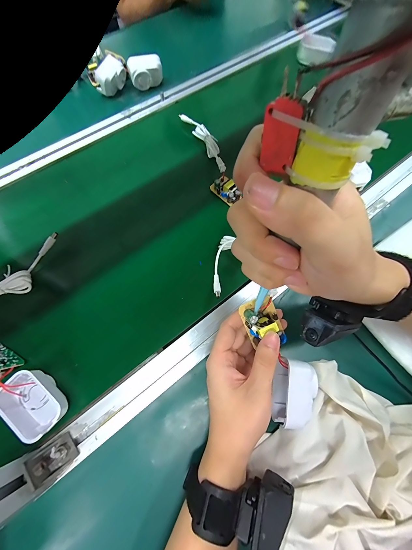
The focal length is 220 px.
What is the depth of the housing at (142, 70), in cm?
47.9
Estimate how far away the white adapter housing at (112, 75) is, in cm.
48.1
